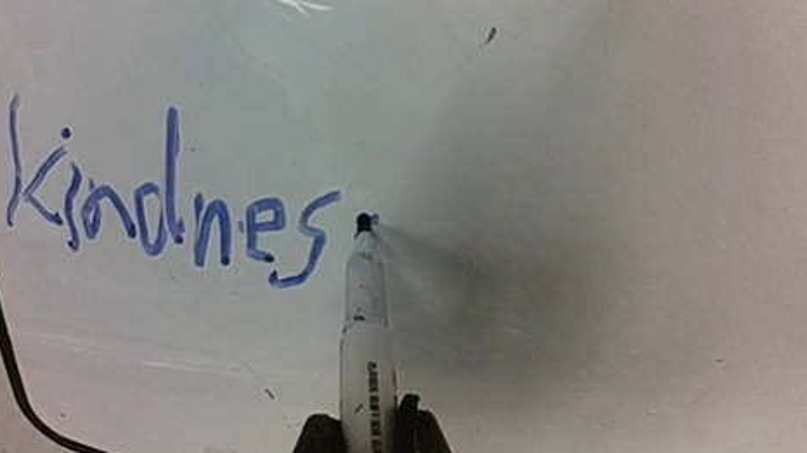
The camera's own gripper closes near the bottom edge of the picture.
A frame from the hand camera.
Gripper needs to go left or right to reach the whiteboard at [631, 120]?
I'd say right.
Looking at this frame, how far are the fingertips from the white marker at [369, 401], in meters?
Distance is 0.011m.
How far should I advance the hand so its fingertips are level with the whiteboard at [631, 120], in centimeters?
Around 4.8cm to go.
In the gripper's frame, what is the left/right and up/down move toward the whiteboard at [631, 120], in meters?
It's 0.055m right and 0.039m up in the gripper's frame.
